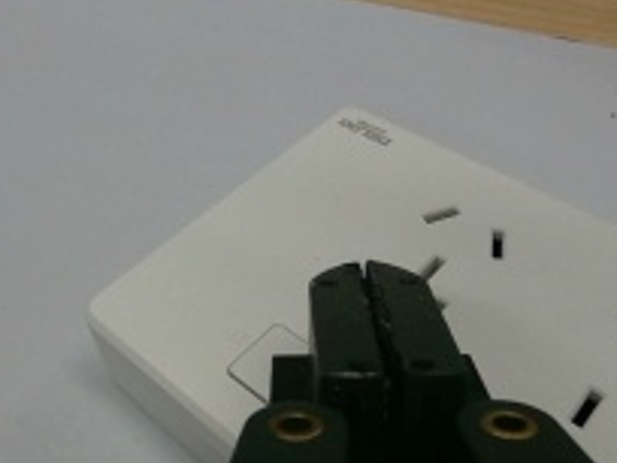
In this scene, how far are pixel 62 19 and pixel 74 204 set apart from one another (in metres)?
0.110

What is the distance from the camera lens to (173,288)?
0.129 meters

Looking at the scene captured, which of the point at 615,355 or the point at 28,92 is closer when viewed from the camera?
the point at 615,355

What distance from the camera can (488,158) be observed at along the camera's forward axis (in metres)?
0.190

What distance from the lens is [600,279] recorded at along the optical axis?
0.411 ft

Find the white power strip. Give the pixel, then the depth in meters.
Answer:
(576, 325), 0.118 meters

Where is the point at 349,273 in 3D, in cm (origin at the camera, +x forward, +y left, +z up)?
(10.8, -0.7, -0.7)

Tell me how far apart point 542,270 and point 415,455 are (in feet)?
0.215

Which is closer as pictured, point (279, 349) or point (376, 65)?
point (279, 349)

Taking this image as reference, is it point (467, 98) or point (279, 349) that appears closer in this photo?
point (279, 349)

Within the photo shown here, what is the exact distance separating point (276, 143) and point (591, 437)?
0.126 meters

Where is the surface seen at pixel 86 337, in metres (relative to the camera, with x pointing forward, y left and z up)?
(0.153, 0.052, -0.025)

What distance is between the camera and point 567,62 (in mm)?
221

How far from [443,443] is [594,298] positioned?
0.210 feet

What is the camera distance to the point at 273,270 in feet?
0.428

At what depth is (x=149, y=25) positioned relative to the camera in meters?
0.253

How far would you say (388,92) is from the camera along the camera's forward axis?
0.703 ft

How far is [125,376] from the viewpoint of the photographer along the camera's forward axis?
131 millimetres
